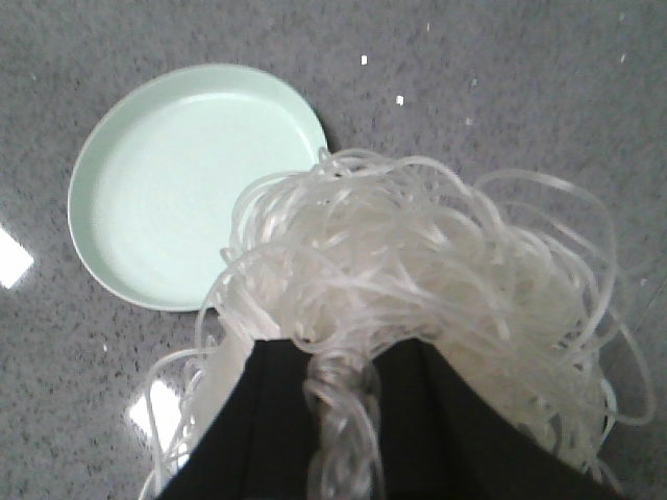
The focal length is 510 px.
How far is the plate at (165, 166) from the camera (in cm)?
36.0
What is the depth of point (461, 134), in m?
0.371
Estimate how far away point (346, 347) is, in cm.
10.6
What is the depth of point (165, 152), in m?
0.387
